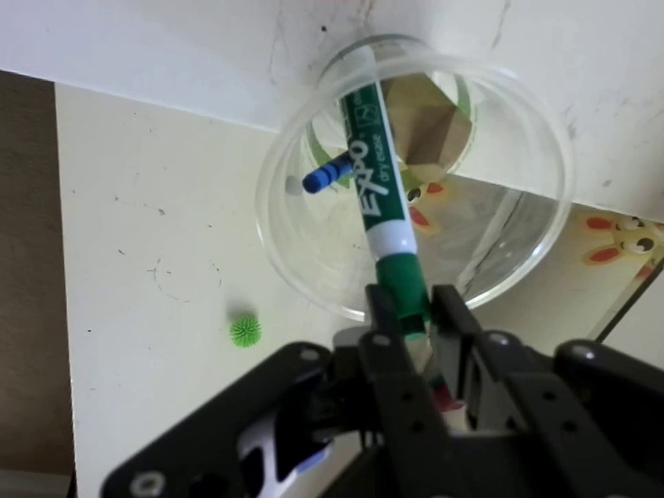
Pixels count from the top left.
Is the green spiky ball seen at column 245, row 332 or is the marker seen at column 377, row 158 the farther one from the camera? I'd go with the green spiky ball.
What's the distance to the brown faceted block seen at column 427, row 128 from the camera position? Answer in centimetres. 20.8 cm, roughly.
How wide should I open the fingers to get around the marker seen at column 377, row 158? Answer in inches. About 0.7 in.
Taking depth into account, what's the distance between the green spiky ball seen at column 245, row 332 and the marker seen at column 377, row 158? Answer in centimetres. That's roughly 46.3 cm.
